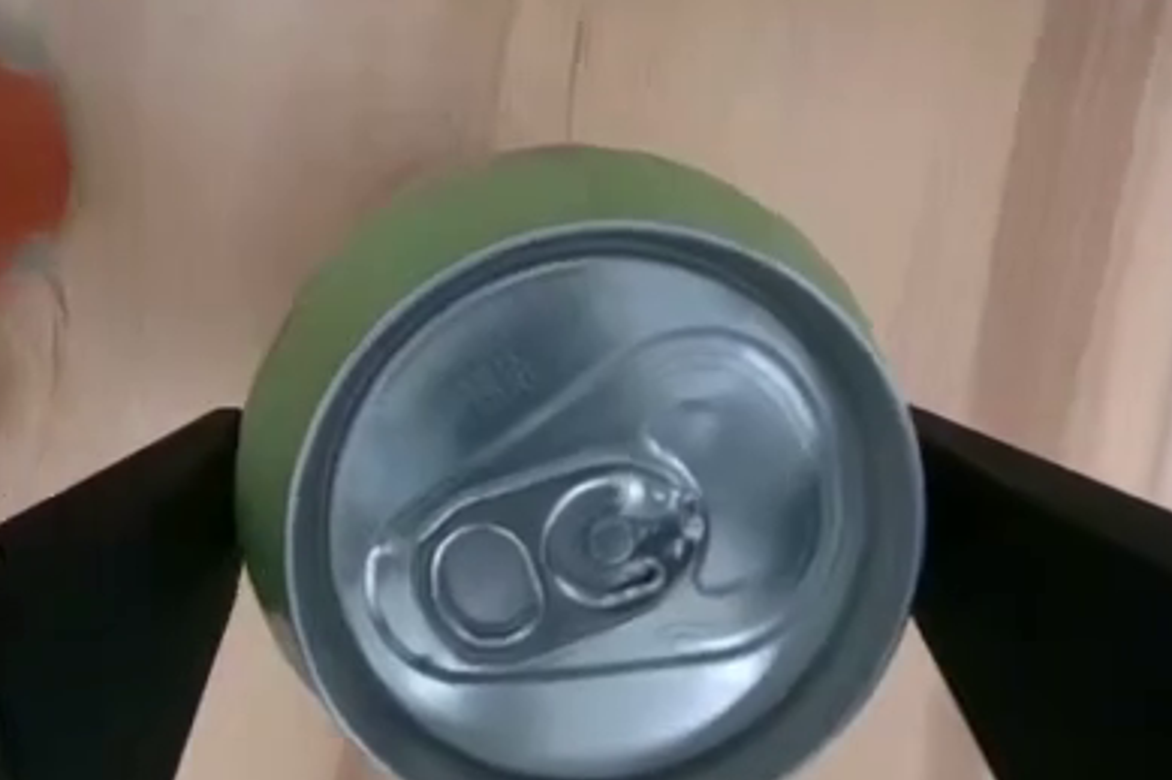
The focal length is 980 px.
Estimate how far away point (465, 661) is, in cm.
8.5
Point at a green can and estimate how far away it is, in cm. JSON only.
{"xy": [586, 480], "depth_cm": 8.4}
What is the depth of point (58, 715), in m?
0.068
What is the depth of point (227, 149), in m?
0.193
